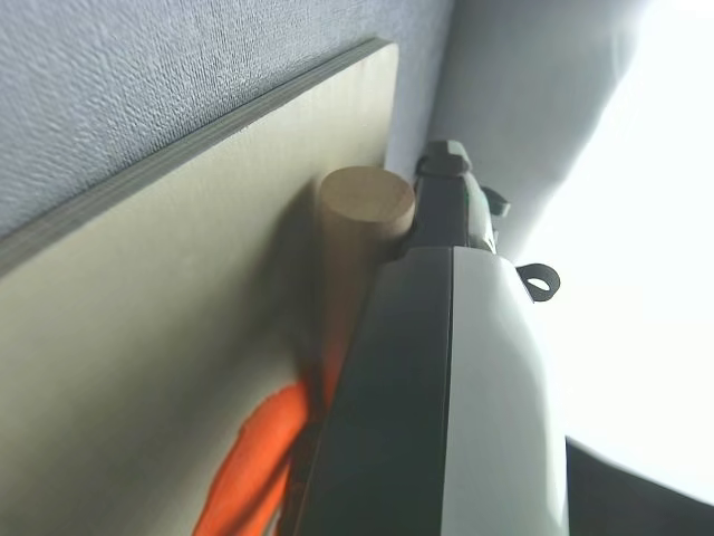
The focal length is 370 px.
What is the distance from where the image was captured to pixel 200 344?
0.08 metres

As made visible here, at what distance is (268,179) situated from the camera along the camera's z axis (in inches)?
3.27

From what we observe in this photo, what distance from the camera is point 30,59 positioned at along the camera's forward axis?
40mm

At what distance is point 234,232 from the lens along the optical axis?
78 mm

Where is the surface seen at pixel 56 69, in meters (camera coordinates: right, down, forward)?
(-0.039, -0.026, 0.043)

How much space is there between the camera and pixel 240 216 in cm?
7.8

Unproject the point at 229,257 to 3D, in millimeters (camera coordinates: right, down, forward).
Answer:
(-33, -6, 79)

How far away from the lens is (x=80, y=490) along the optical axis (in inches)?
2.37

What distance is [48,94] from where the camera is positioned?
0.04 meters

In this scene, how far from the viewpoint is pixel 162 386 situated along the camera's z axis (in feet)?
0.24

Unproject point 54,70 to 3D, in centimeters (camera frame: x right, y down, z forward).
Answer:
(-3.9, -2.6, 4.3)

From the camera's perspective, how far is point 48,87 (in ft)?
0.14
